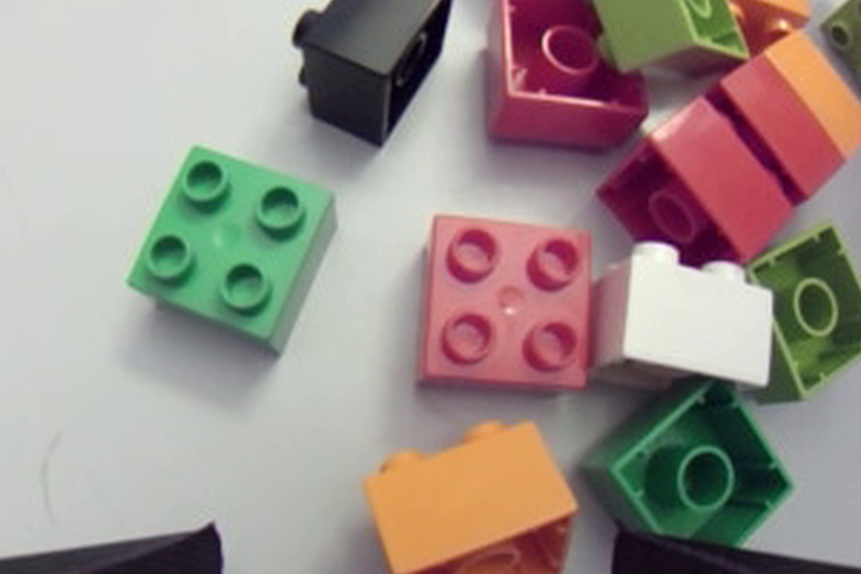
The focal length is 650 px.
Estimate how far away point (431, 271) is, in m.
0.120
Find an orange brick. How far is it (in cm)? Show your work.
Pixel: (472, 500)
Opposite edges: (386, 547), (568, 485)
Size in the image = √((568 − 386)² + (547 − 485)²) = 192 px
Actual size ≈ 3.1 cm
Distance from the camera = focal length × actual size / size in the image = 650 × 3.1 / 192 = 10.5 cm
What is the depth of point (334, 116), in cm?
13.7
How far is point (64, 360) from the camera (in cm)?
13.2
